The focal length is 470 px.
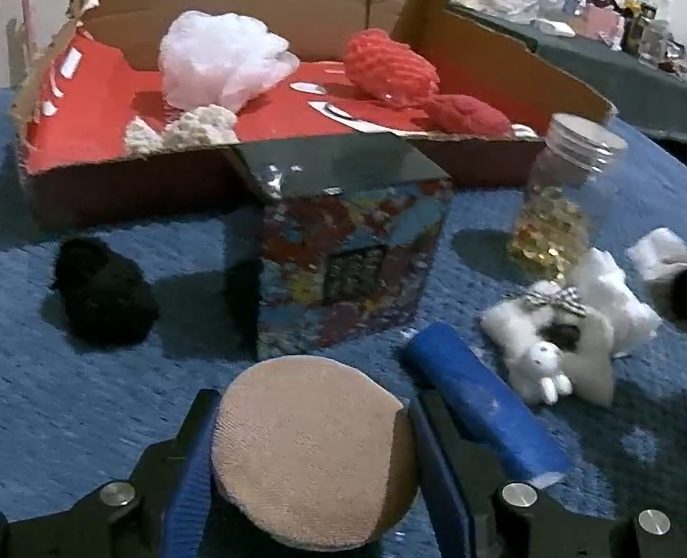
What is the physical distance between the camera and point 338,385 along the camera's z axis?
0.123 meters

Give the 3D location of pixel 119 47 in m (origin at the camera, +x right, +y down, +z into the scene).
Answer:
(-0.202, -0.213, 0.360)

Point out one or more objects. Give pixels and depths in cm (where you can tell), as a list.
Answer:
- blue roll [481, 398]: 14.7 cm
- white mesh pouf [219, 57]
- white plush toy [549, 346]: 16.4 cm
- patterned cube box [350, 246]: 14.7 cm
- red floor [88, 99]: 26.9 cm

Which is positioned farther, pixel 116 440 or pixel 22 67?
pixel 22 67

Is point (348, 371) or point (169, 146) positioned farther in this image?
point (169, 146)

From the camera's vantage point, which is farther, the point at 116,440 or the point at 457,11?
the point at 457,11

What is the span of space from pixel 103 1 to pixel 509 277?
0.393 meters

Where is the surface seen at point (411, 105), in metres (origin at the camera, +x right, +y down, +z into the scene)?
(0.057, -0.142, 0.369)

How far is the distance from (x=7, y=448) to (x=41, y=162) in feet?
0.454

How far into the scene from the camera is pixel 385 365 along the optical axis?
170 mm

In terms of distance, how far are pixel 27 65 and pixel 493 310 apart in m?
1.346

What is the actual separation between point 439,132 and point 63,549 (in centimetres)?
34.4

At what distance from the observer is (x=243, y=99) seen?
30.1 centimetres

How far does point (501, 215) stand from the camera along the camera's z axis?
0.267 metres

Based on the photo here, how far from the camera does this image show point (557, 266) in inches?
8.58

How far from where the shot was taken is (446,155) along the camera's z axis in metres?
0.245

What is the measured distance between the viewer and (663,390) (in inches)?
6.91

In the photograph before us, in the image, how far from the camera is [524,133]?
0.326 m
